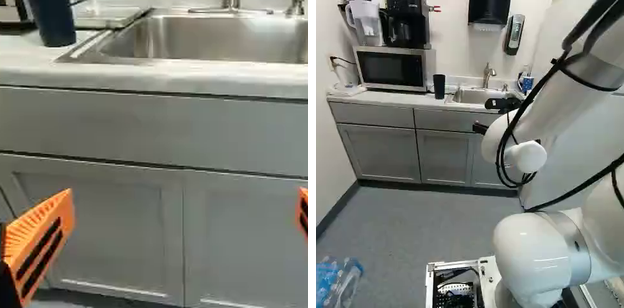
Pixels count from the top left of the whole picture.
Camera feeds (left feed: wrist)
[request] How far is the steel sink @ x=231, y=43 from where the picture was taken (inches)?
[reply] That's 31.9 in.
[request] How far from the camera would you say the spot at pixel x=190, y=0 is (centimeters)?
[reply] The camera is 89.0 cm from the spot at pixel x=190, y=0.
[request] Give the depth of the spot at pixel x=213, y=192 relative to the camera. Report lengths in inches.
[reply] Close to 23.0 in.
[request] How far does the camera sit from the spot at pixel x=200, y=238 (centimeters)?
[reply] It's about 69.3 cm away.
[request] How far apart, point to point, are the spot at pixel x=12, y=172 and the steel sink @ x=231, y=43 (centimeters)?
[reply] Approximately 68.2 cm.
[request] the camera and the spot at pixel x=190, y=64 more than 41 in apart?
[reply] No
